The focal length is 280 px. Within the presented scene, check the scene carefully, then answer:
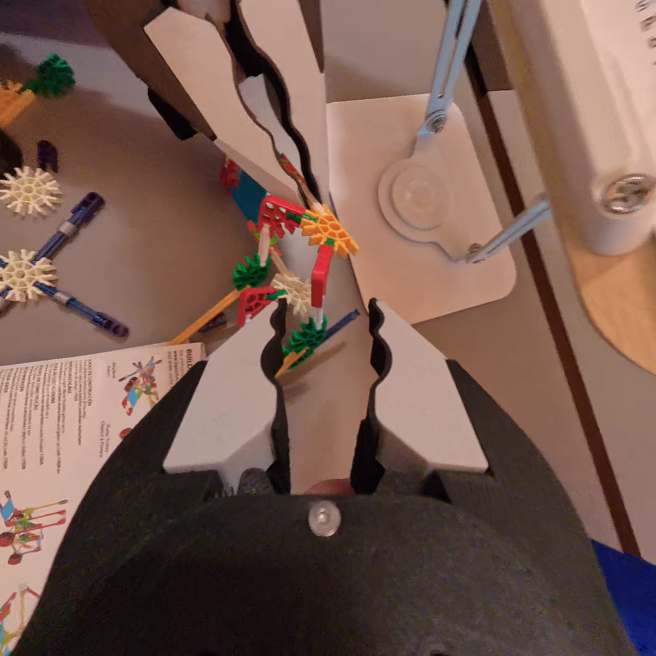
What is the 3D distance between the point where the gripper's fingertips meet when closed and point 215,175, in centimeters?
17.9

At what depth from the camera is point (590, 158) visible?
8.7 cm

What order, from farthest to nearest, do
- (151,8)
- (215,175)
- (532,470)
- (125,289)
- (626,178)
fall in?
(215,175) → (125,289) → (151,8) → (626,178) → (532,470)

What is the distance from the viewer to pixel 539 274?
29.2cm

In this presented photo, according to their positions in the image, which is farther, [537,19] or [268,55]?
[268,55]

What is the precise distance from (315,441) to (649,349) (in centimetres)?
20.0

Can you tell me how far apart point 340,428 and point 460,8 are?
0.996 ft

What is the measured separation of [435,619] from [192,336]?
0.733 feet

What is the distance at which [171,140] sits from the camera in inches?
9.35

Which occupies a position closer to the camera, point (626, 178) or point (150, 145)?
point (626, 178)

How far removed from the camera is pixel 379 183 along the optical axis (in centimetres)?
26.7

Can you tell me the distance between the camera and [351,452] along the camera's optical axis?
232mm

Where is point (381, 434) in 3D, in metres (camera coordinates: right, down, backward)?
(0.014, 0.027, -0.071)

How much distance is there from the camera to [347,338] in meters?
0.245

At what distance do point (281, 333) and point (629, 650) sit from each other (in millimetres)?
109

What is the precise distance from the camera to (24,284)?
7.91 inches

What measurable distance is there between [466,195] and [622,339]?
230 millimetres

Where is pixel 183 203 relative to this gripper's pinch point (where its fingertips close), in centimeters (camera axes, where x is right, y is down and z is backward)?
(-12.3, -9.0, -8.1)

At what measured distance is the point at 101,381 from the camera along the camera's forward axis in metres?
0.192

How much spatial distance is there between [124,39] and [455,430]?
181mm

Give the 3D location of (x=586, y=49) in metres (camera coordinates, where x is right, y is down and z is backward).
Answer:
(0.081, -0.087, -0.086)

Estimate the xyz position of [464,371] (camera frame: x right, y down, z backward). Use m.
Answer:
(0.044, 0.014, -0.088)

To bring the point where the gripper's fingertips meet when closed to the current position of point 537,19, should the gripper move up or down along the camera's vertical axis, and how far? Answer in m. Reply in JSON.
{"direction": "up", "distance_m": 0.092}

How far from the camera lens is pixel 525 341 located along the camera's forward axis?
0.913 feet

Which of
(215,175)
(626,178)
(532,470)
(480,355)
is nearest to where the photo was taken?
(532,470)

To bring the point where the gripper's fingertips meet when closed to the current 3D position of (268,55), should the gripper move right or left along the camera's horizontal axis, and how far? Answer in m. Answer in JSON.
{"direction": "left", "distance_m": 0.027}

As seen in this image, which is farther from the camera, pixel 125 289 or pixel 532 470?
pixel 125 289
